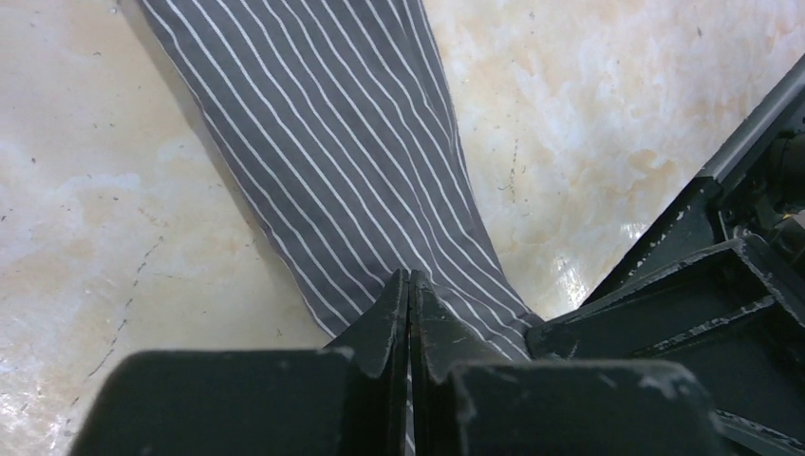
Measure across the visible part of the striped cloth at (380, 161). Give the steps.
Real size ≈ 9.3 cm
Opposite edges: (253, 209), (457, 132)
Size in pixels = sqrt((457 - 253)^2 + (209 - 132)^2) = 218 px
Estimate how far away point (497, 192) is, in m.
0.206
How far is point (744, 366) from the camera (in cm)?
13.3
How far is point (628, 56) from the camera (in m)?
0.247
